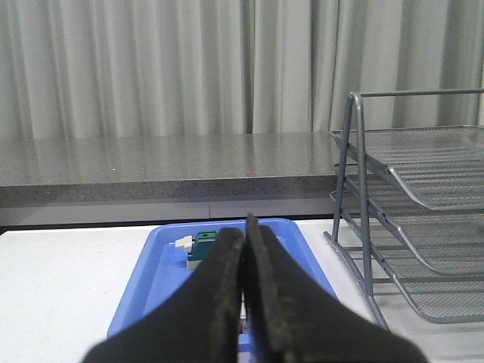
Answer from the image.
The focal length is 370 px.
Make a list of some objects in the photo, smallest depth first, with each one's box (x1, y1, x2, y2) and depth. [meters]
- green plastic part: [187, 230, 217, 269]; 0.569 m
- white plastic part: [175, 235, 193, 253]; 0.578 m
- blue plastic tray: [107, 219, 336, 337]; 0.583 m
- gray curtain: [0, 0, 484, 139]; 1.261 m

